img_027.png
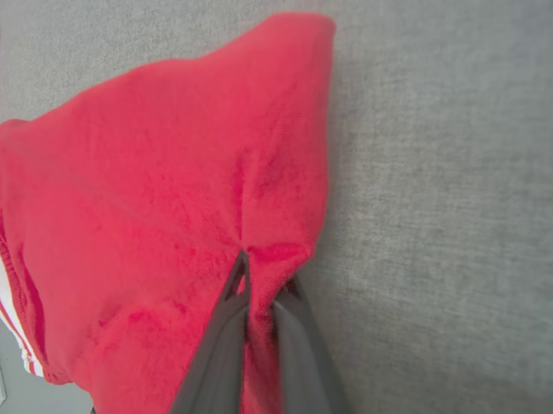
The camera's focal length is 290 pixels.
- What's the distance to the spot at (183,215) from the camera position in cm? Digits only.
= 9.6
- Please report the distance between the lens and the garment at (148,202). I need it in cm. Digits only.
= 10.1
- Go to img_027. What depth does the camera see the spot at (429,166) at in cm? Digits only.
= 7.3
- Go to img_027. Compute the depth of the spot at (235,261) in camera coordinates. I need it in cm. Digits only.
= 9.2
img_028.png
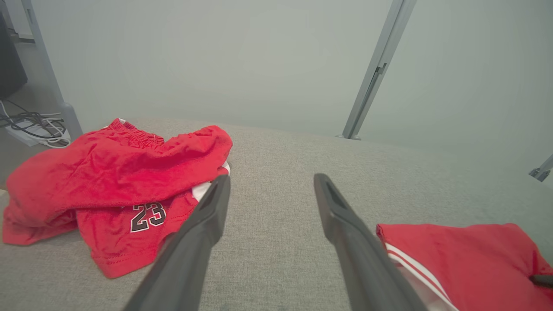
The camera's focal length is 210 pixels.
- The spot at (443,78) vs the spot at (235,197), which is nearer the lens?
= spot at (235,197)
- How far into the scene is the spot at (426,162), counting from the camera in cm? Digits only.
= 44.7
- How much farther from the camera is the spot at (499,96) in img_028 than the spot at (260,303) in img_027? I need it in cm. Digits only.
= 68.0
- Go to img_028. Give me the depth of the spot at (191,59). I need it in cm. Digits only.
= 64.0
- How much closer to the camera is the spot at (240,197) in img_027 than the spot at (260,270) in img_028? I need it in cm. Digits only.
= 12.1
